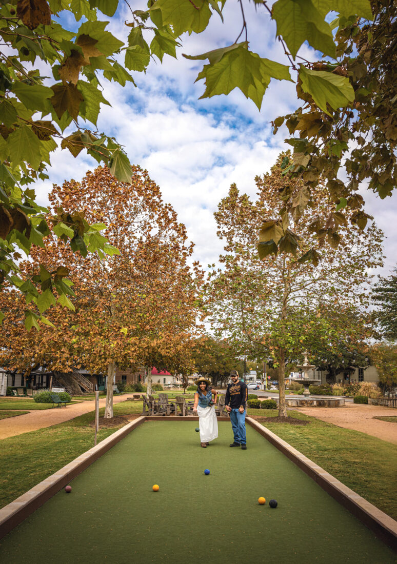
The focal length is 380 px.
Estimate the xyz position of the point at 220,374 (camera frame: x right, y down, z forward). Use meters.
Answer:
(3.07, 12.74, 52.00)

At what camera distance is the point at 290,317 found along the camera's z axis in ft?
54.8

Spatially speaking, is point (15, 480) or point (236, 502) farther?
point (15, 480)

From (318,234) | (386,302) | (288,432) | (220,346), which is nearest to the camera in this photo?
(318,234)

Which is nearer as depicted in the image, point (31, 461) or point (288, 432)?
point (31, 461)

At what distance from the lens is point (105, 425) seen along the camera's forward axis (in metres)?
15.5

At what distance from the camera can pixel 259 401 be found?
89.2ft

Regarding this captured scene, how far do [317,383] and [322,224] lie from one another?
34.7 meters

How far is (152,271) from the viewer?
15766 mm

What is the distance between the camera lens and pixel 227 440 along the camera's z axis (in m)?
11.6

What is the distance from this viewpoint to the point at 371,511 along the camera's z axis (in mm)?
4879

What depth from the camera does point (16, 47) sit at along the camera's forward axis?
3.32 metres

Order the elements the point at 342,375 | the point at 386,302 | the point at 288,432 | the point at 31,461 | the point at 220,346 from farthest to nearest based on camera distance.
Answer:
1. the point at 342,375
2. the point at 386,302
3. the point at 220,346
4. the point at 288,432
5. the point at 31,461

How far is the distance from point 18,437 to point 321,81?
53.1 feet

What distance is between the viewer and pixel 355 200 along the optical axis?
4879 millimetres

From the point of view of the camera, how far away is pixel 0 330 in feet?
50.8

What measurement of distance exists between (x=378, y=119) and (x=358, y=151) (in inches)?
27.1

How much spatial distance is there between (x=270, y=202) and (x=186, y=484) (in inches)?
532

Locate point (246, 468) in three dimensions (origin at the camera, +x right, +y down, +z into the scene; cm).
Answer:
(100, 386, 780)

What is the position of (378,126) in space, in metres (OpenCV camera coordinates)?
(2.25, -1.94, 4.71)

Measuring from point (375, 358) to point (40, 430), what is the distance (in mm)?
21361

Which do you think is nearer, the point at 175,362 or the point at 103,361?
the point at 103,361

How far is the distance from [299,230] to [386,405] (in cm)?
2122
